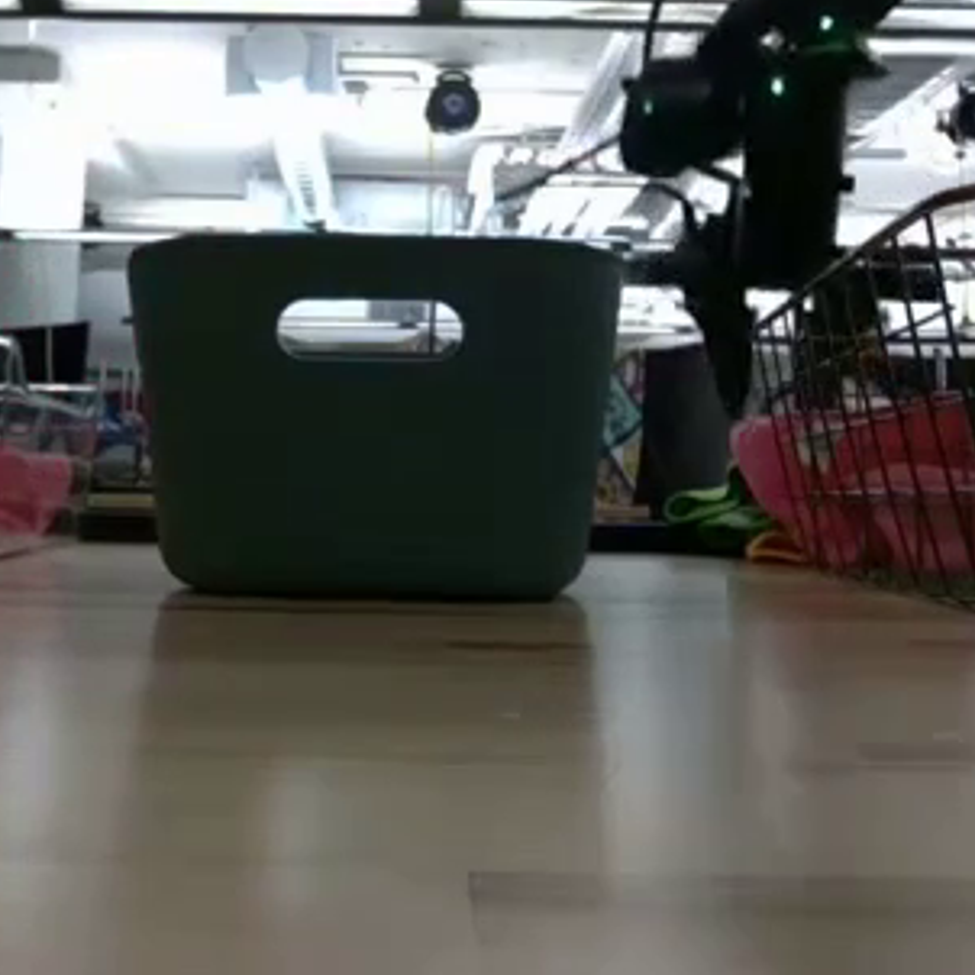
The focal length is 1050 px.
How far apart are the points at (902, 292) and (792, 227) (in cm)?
7.7
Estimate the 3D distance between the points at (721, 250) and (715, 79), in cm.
10.2
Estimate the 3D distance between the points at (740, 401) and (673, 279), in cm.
9.2
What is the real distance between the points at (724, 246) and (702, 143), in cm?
6.4
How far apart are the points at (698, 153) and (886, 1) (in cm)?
12.9
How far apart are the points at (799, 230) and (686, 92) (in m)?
0.11
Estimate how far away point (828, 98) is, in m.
0.59
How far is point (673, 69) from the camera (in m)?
0.67
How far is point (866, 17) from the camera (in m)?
0.61
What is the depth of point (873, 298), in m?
0.63
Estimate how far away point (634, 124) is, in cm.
66.5
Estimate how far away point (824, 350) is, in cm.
62.9
